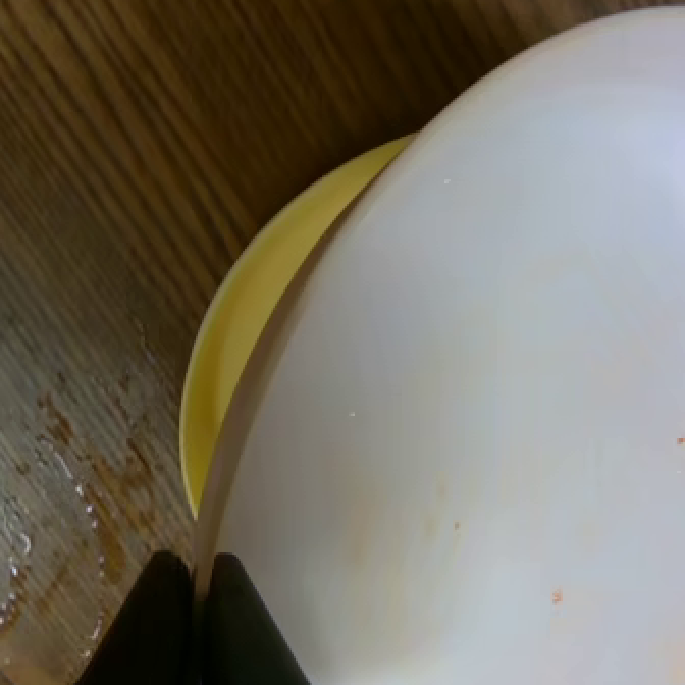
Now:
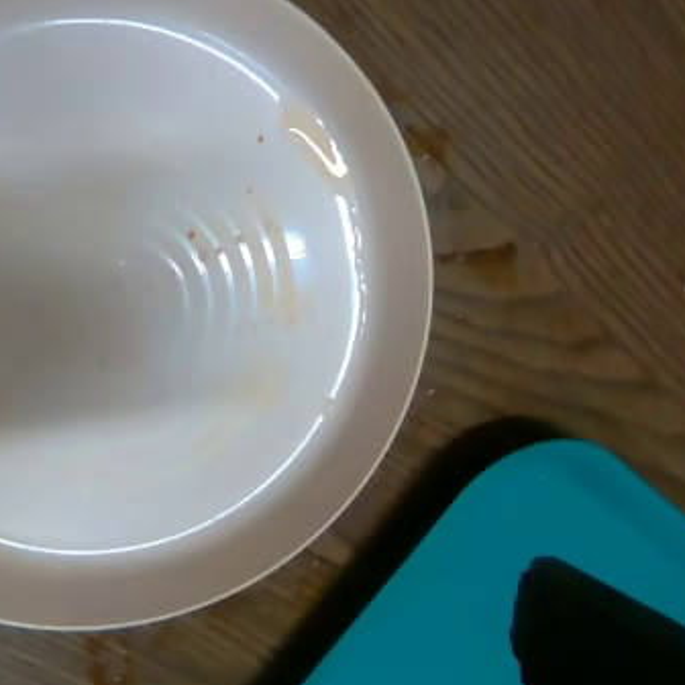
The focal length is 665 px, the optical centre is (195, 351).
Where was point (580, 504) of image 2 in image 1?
out of view
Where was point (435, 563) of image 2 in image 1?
out of view
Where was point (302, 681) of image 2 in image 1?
out of view
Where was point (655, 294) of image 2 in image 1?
out of view
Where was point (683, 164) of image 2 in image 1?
out of view
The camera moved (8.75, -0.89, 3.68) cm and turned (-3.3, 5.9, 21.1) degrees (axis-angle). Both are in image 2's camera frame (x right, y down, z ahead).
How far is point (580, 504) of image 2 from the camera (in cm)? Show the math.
In image 1: out of view, so can't triangulate
Estimated depth ≈ 27.0 cm
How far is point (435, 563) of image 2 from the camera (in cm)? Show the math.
In image 1: out of view, so can't triangulate
Estimated depth ≈ 26.1 cm
